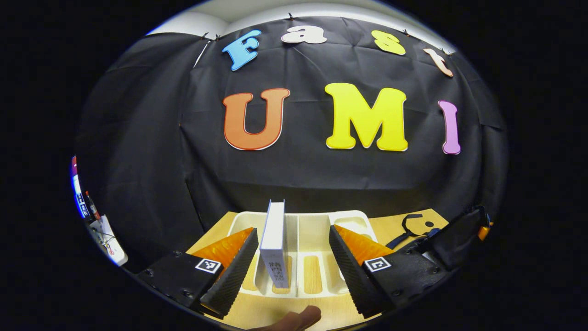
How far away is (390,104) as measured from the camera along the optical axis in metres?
0.427

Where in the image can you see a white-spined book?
(274,243)

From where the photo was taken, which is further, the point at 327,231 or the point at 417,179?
the point at 417,179

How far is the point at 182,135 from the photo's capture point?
569mm

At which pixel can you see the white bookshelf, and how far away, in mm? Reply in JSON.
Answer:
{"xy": [317, 230], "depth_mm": 361}

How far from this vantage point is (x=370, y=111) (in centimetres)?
45.8

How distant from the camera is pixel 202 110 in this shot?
54.6 cm

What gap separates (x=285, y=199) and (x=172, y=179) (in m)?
0.583

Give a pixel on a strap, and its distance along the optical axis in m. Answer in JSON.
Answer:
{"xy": [398, 240], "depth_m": 0.371}

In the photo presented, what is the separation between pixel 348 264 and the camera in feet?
0.244

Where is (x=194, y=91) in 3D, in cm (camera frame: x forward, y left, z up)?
(52.2, 51.6, 45.2)

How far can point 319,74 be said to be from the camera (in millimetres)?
467

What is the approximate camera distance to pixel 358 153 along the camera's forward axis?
0.511 meters

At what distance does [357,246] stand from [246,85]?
692mm

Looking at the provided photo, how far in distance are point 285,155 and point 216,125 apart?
1.149 ft

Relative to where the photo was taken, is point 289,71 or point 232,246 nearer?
point 232,246

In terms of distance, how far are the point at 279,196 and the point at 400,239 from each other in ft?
1.758

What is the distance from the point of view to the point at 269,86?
1.686ft

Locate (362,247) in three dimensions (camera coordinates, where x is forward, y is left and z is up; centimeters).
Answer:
(8.8, -5.4, -7.1)

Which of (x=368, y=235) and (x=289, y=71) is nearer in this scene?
(x=368, y=235)
